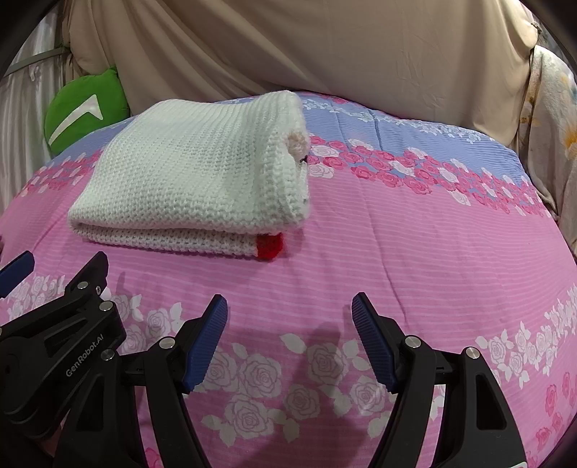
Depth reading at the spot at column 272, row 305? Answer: Around 13.4 centimeters.
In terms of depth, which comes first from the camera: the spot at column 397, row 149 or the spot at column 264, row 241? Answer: It's the spot at column 264, row 241.
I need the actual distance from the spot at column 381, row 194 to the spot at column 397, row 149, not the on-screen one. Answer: Roughly 15.8 centimeters in a straight line.
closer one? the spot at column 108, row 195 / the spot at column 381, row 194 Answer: Should be the spot at column 108, row 195.
